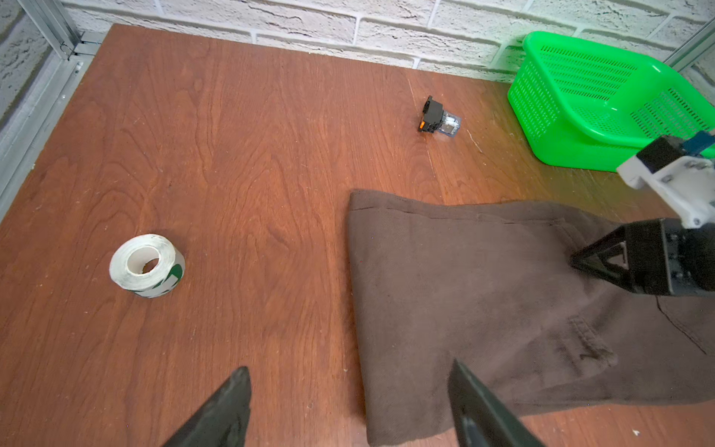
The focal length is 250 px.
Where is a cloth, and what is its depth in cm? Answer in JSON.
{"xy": [467, 287], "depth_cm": 31.9}
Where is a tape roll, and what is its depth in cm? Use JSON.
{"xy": [147, 247], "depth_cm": 24.9}
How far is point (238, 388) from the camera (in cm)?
8.1
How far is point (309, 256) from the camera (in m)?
0.30
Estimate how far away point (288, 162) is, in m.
0.36
